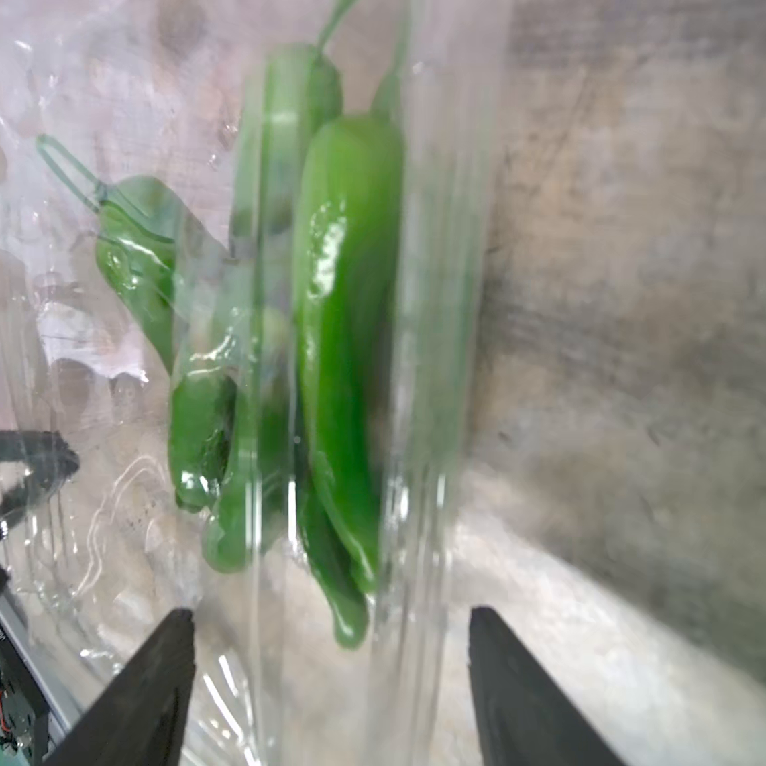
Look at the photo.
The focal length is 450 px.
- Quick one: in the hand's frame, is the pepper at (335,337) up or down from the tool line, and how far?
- Up 2.2 inches.
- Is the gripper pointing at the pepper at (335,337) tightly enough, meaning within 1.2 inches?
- No.
